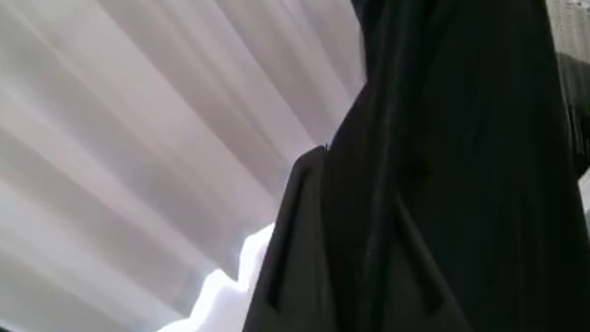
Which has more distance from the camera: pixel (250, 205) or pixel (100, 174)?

pixel (250, 205)

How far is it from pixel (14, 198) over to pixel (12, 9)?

40.5 cm

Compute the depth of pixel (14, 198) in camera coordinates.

106.0 cm

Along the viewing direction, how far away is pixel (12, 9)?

91.4 cm

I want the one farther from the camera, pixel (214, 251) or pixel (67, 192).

pixel (214, 251)

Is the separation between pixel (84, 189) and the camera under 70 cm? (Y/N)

N

